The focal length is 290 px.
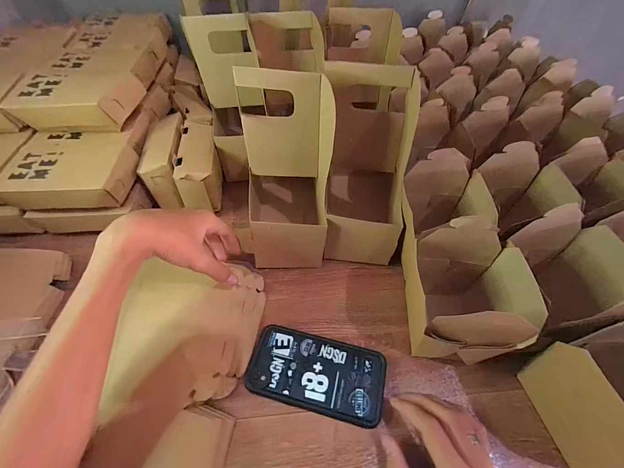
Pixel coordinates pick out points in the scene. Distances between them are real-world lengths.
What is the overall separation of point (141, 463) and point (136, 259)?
0.602 ft

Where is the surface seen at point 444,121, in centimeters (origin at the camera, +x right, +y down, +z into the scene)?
(19.0, -16.1, 41.9)

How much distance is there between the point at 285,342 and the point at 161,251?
0.17m

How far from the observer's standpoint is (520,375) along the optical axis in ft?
1.01

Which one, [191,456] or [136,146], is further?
[136,146]

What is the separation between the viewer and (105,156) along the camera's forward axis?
41.5 cm

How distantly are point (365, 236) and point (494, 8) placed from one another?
715 millimetres

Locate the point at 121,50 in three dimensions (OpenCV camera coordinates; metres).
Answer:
(-0.330, -0.318, 0.507)

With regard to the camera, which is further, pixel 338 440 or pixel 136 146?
pixel 136 146

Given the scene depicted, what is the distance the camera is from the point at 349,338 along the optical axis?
35.0cm

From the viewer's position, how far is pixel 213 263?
308mm

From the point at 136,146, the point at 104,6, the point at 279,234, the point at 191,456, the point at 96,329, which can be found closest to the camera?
the point at 96,329

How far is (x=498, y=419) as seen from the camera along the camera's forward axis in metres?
0.30

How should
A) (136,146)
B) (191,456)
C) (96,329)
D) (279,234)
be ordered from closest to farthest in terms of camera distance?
1. (96,329)
2. (191,456)
3. (279,234)
4. (136,146)

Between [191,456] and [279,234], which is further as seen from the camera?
[279,234]

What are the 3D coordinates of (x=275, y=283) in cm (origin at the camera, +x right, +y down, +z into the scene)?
(-4.9, 6.7, 39.8)

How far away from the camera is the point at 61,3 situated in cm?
61.1

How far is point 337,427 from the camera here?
29.7 cm

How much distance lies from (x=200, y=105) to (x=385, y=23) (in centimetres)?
33.5

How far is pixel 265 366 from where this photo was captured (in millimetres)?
324

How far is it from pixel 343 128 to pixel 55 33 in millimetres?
621

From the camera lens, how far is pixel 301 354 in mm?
329

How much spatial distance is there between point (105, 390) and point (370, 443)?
0.885ft
